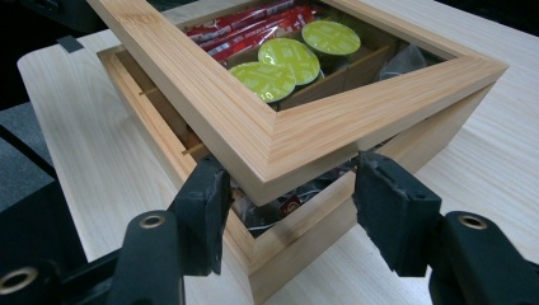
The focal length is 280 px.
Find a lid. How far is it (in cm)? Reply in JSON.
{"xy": [329, 37], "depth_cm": 24.4}
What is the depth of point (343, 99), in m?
0.120
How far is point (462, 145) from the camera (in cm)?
26.5
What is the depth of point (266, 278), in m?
0.141
